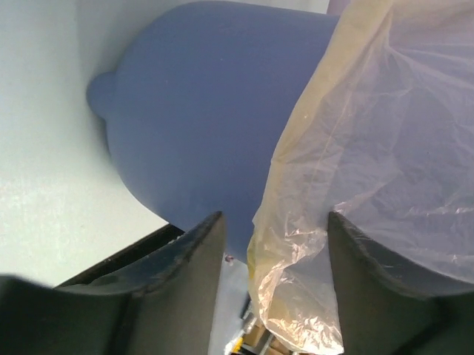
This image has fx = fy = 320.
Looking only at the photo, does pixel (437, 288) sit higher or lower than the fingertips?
Pixel (437, 288) is lower in the photo.
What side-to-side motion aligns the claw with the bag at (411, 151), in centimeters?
Estimate: 6.1 cm to the right.
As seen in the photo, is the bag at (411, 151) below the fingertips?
No.
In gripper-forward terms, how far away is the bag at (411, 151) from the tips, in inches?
The bag at (411, 151) is 0.7 in ahead.
